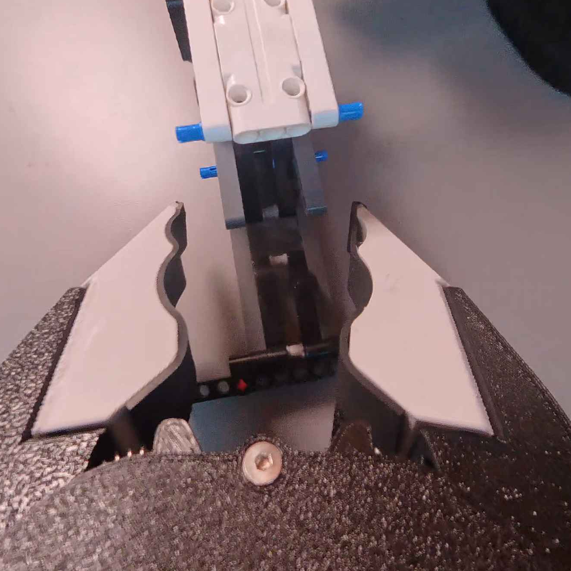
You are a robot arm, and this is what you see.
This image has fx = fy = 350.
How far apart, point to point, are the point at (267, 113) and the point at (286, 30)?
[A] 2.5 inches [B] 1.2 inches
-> [B]
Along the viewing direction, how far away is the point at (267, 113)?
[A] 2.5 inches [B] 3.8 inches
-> [B]
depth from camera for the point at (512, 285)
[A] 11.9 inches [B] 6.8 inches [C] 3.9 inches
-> [B]
